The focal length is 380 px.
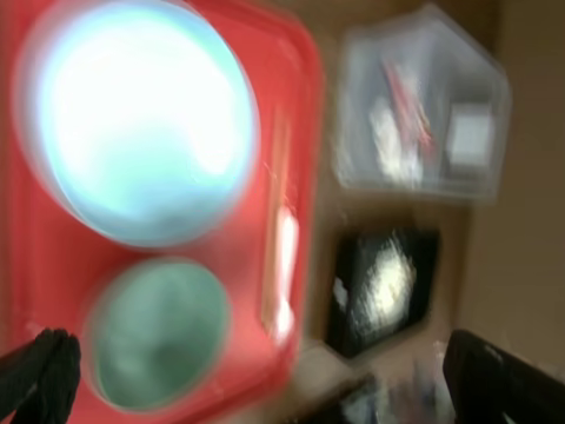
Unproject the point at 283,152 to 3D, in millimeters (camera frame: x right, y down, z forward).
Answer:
(0, -64, 413)

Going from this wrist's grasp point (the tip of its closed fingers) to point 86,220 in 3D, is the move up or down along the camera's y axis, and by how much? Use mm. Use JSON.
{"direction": "up", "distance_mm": 28}

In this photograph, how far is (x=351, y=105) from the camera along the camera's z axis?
1.594 ft

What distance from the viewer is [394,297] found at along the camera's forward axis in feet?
2.087

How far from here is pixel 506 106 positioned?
2.717ft

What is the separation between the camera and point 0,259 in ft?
0.790

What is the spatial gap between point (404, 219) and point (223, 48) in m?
0.440

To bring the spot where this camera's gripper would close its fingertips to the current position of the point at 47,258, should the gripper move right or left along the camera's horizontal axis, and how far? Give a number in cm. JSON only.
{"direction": "left", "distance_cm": 16.1}

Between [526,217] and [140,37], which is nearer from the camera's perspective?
[140,37]

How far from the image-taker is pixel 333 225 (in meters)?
0.505

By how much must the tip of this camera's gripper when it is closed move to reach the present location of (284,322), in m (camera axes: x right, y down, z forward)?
(0.008, 0.097, 0.362)

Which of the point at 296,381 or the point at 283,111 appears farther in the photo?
the point at 296,381

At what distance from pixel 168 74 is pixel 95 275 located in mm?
168

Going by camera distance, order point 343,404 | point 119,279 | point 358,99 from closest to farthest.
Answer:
point 119,279, point 358,99, point 343,404

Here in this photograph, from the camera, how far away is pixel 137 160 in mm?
296

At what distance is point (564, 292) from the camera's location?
769 millimetres

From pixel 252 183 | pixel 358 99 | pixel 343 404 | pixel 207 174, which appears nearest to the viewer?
pixel 207 174

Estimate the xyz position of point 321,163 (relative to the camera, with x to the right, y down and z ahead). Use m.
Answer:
(0.047, -0.059, 0.467)

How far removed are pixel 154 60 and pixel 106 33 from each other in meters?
0.040

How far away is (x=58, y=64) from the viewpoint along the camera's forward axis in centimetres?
24.6

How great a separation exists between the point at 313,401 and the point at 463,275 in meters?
0.541

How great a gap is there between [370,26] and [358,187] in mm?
209

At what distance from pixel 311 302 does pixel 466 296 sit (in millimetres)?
566

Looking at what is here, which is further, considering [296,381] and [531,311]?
[531,311]

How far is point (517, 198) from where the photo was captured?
0.819 meters

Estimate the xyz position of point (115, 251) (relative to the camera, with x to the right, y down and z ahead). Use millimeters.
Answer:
(-133, 31, 297)

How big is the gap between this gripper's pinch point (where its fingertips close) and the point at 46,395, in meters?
0.048
